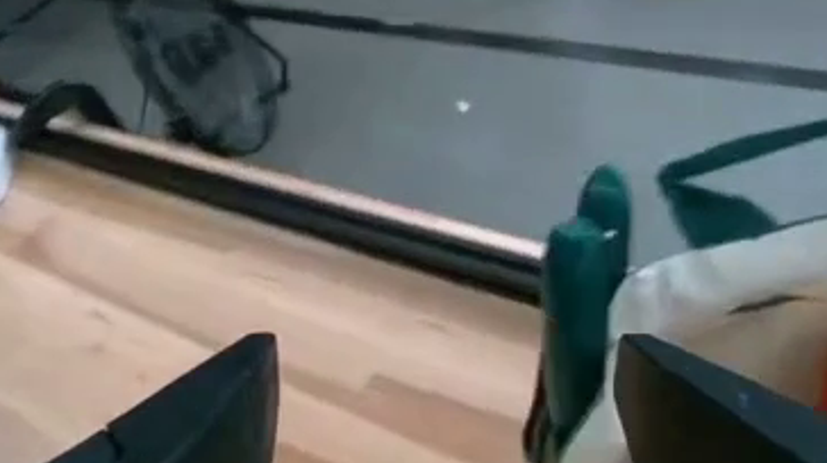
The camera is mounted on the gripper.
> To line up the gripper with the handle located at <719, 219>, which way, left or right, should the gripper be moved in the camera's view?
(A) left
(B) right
(B) right
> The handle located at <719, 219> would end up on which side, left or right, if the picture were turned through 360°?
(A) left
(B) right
(B) right
